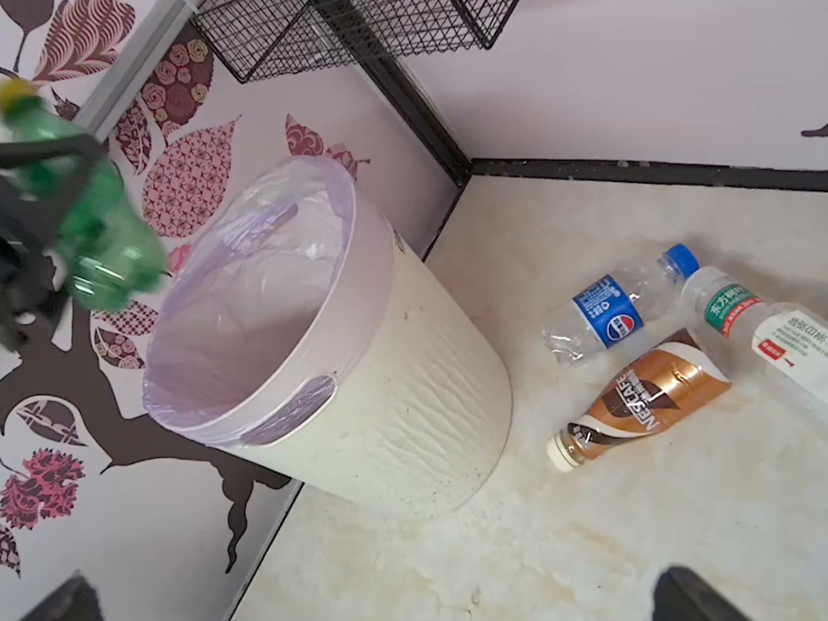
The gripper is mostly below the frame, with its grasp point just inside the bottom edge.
* **the green bottle at pixel [107, 244] distance from viewpoint:** 399 mm
* **lateral gap from the gripper to the green bottle at pixel [107, 244]:** left by 183 mm
